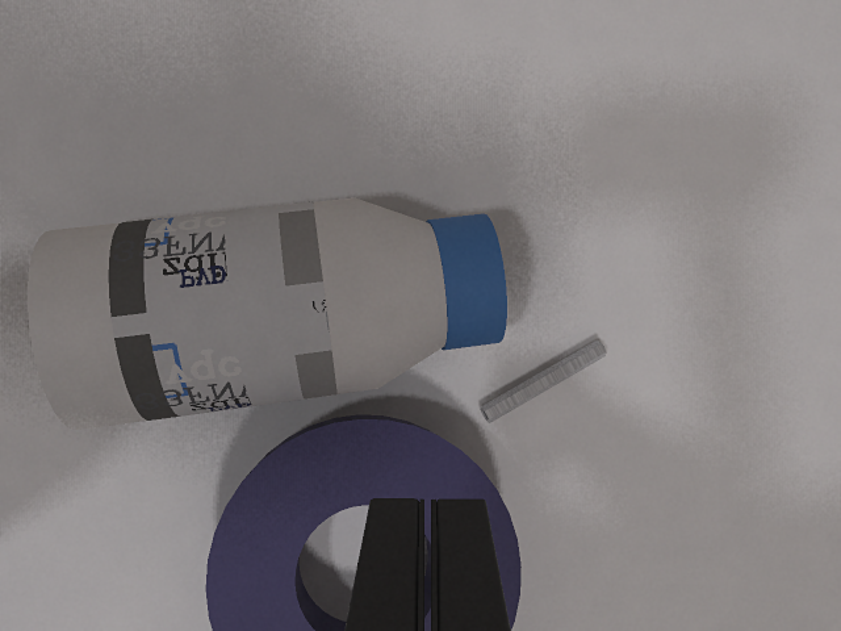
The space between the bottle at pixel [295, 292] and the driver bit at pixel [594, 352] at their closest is 2 cm.
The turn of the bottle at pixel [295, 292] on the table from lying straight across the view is 8 degrees.
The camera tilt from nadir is 8 degrees.
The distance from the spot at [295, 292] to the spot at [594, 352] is 8 cm.
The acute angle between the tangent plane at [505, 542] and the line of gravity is 90 degrees.
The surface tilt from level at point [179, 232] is 47 degrees.
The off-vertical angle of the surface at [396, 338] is 47 degrees.
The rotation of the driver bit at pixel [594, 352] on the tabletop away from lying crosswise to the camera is 29 degrees.
